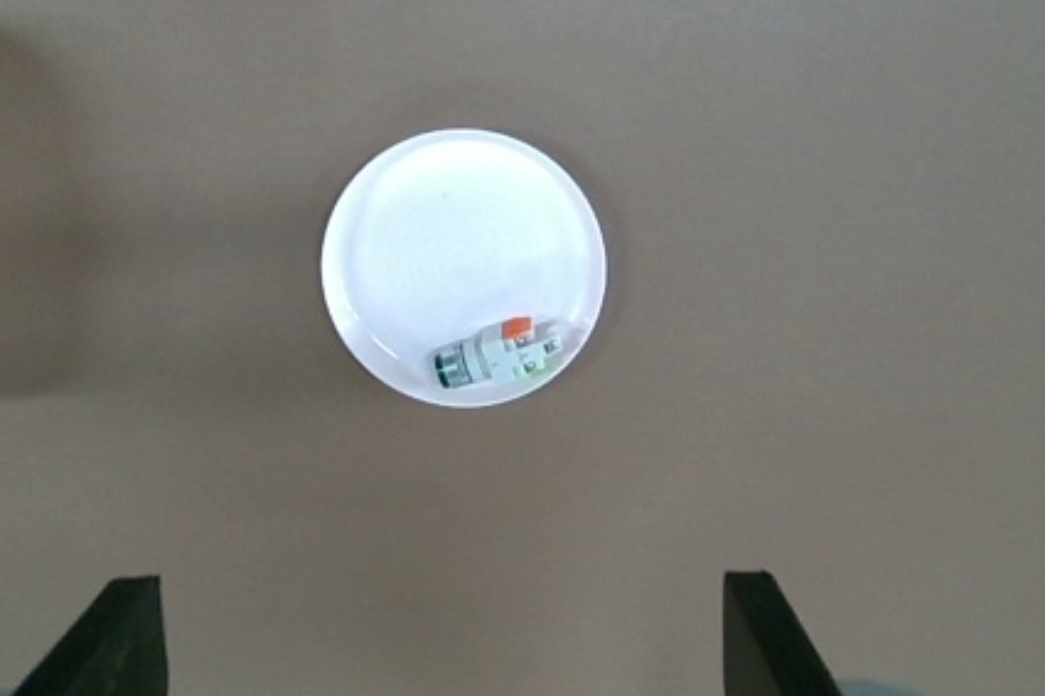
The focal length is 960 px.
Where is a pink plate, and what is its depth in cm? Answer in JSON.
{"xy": [451, 242], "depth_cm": 62.9}
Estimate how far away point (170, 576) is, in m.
0.68
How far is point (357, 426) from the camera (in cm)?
65.9
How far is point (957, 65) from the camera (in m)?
0.60
